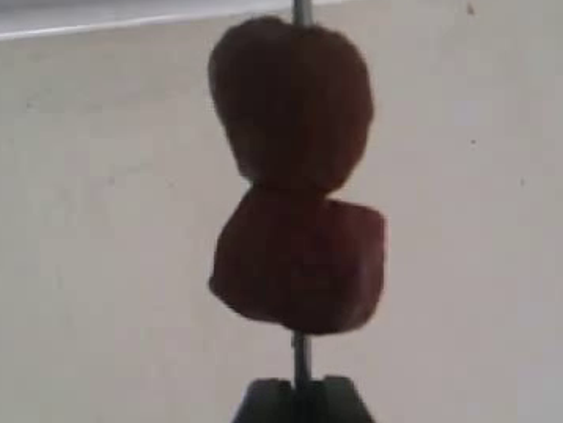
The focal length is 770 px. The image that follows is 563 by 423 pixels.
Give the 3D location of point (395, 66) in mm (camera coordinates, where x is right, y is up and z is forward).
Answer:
(35, 44, 237)

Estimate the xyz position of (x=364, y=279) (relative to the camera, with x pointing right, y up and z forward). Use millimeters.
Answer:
(11, -9, 99)

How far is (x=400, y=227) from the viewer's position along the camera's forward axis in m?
0.230

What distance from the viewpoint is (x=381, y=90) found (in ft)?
0.772

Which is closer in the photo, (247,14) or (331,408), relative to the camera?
(331,408)

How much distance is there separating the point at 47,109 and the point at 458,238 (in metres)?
0.124

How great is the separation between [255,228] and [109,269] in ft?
0.390

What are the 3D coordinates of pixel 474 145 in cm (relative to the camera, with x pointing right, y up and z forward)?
(5.9, 2.0, 23.9)

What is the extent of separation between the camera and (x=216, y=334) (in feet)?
0.702

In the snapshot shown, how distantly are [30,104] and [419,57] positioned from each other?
0.378 feet

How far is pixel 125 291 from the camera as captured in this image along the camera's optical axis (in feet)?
0.690

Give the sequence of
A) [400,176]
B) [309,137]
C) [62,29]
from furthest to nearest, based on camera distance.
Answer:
[400,176] > [62,29] > [309,137]

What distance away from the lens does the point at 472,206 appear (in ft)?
0.775

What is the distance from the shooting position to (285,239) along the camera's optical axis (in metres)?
0.099

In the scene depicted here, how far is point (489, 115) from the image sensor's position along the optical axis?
0.242 m

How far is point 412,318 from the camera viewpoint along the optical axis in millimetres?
227

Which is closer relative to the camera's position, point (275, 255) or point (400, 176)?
point (275, 255)

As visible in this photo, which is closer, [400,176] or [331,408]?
[331,408]

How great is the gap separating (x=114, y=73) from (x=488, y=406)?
14.5 centimetres

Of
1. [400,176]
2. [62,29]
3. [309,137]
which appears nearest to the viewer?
[309,137]

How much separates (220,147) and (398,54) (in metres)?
0.063

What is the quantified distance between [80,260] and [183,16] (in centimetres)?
7.3

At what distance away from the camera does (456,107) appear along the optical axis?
24.0 cm
